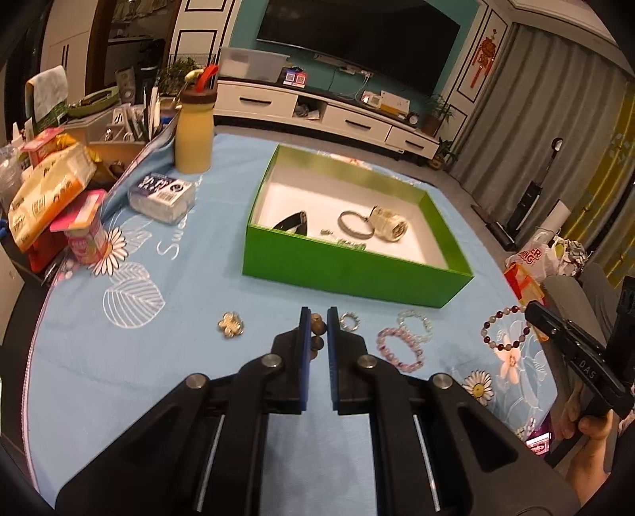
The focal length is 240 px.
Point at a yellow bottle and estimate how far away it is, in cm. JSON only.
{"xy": [193, 133], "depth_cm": 31.5}
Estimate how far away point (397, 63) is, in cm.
159.4
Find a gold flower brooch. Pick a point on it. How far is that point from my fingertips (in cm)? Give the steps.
Where the fingertips would meet: at (317, 315), depth ≈ 13.1 cm
Gold flower brooch: at (230, 324), depth ≈ 20.3 cm
Forward = object depth - fingertip depth = 20.3 - 13.1 = 7.2 cm
Right of the fingertips ≈ -7.8 cm
Down from the fingertips ≈ 3.1 cm
Distance = sqrt(forward^2 + right^2 + down^2) = sqrt(7.2^2 + (-7.8)^2 + 3.1^2) = 11.1 cm
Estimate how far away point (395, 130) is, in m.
1.869
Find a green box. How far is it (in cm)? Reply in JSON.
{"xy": [349, 274], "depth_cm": 25.5}
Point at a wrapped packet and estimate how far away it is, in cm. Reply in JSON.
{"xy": [163, 197], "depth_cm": 25.6}
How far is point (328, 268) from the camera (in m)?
0.248
